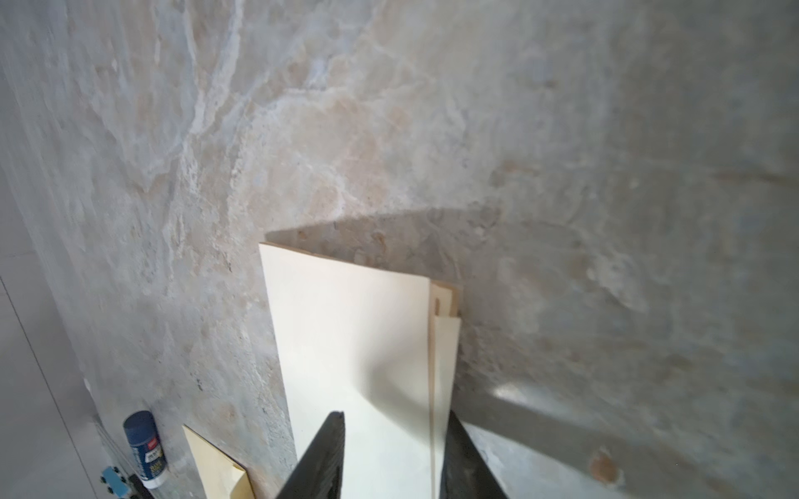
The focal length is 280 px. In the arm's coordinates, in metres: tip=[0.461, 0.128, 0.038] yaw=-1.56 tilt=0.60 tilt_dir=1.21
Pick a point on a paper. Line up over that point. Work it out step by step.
Paper: at (223, 477)
Spot straight below the gripper: (400, 404)
Gap right in the image: about -0.187 m
Gap up in the image: about -0.160 m
Image right, in the arm's axes = (cos(yaw), sin(yaw)) = (cos(-1.56), sin(-1.56)) = (0.011, -1.000)
Image up, in the arm's axes = (-sin(yaw), cos(yaw)) = (1.000, 0.011)
Move = gap right * image right + gap up * image up = -0.187 * (0.011, -1.000) + (-0.160) * (1.000, 0.011) = (-0.162, 0.185) m
New position = tip + move = (0.461, 0.128) + (-0.162, 0.185) = (0.299, 0.313) m
Length of the move = sqrt((-0.162)^2 + 0.185^2) = 0.246 m
Lined up to begin with (within 0.02 m)? 0.246 >= 0.02, so no
